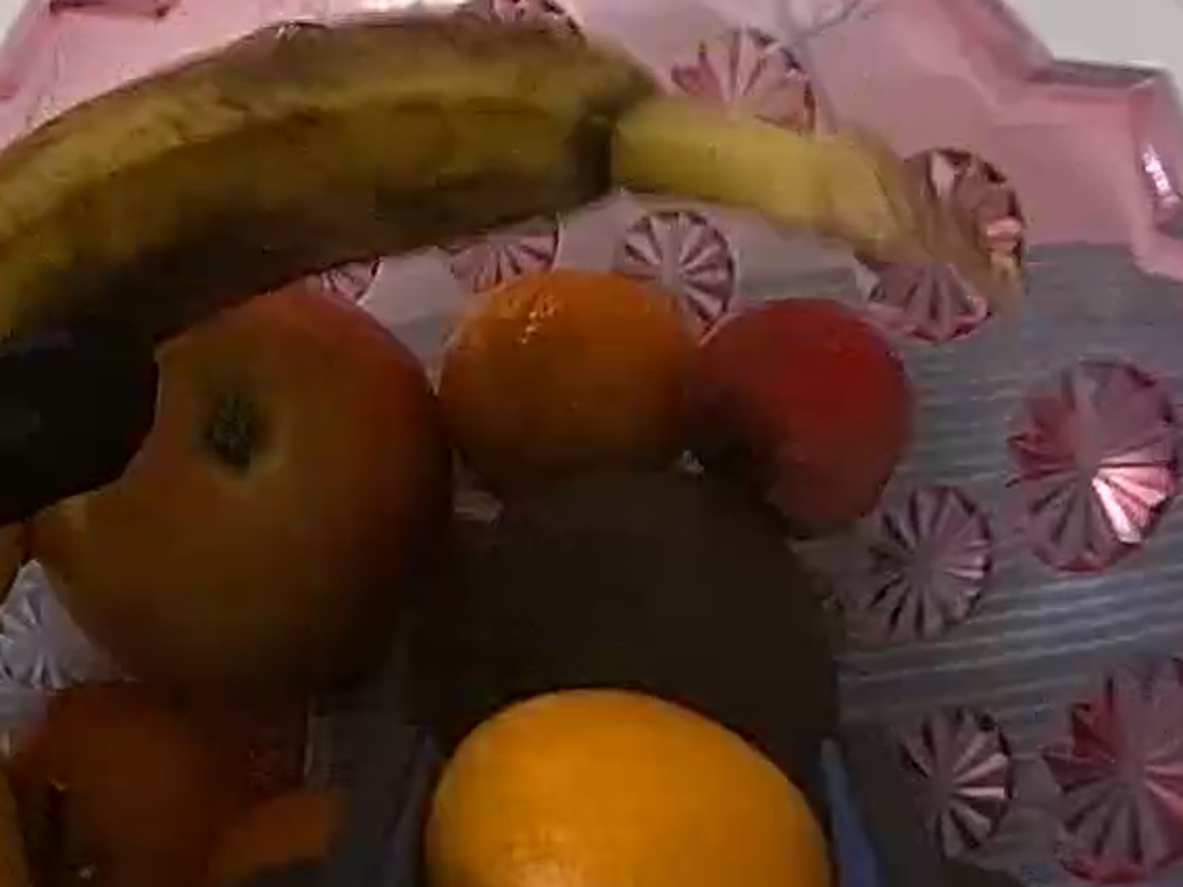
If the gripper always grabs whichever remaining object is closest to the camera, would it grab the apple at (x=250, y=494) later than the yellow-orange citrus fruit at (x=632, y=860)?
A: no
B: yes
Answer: B: yes
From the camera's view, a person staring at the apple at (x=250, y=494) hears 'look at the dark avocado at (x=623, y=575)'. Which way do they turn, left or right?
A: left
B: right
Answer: B: right
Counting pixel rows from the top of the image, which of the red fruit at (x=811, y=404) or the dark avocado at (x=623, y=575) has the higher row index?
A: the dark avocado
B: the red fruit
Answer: A: the dark avocado
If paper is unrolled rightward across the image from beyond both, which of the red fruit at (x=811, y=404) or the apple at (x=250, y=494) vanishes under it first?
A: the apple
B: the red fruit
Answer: A: the apple
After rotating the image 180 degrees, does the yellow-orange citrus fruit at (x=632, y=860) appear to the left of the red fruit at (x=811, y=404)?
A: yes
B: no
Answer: B: no
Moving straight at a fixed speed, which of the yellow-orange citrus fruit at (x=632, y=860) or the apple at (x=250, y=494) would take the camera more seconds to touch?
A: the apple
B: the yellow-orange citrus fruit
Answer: A: the apple
